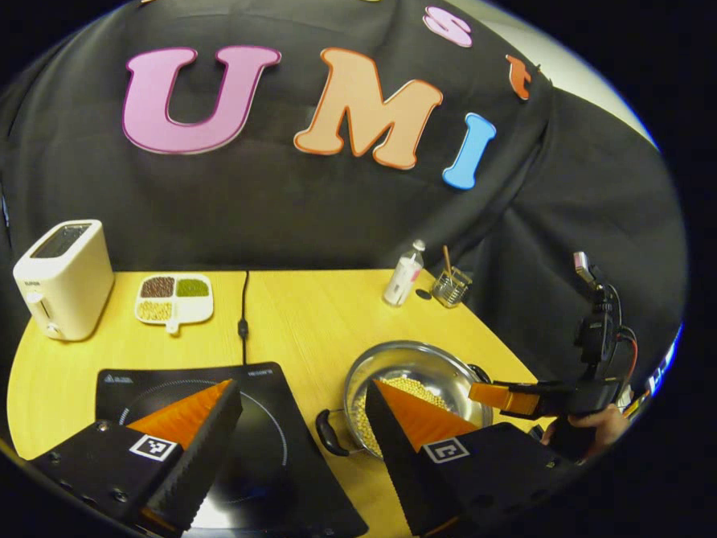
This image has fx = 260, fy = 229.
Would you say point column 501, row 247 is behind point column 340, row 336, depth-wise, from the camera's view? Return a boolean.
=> True
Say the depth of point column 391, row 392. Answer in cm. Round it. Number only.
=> 13
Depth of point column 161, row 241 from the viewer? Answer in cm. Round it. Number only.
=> 44
